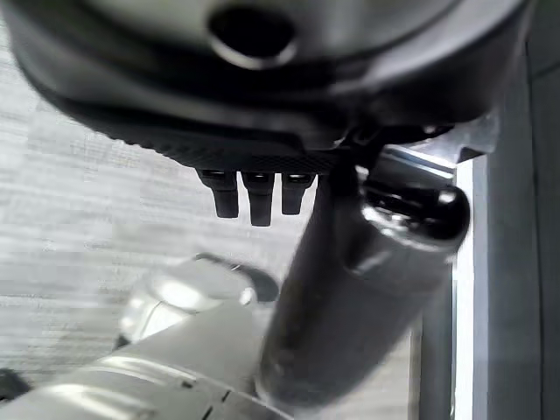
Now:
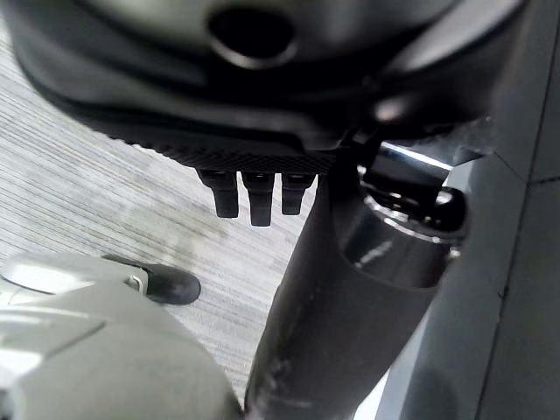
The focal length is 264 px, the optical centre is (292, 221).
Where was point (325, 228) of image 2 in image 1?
on the gripper
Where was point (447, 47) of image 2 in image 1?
on the gripper
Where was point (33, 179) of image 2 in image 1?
[154, 190]
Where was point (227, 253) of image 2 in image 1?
hidden
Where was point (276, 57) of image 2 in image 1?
on the gripper
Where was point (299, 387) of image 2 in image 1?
on the gripper
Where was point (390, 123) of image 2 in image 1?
on the gripper
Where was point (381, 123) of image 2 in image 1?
on the gripper
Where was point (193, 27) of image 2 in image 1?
on the gripper
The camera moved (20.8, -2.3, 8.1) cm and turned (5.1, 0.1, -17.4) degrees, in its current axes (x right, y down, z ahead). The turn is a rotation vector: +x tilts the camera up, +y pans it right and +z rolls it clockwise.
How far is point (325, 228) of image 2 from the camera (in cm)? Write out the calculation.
In image 1: it moves with the camera, so can't triangulate
Depth by eye ≈ 7.6 cm
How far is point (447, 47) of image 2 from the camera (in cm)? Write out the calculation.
In image 1: it moves with the camera, so can't triangulate
Depth by eye ≈ 4.4 cm
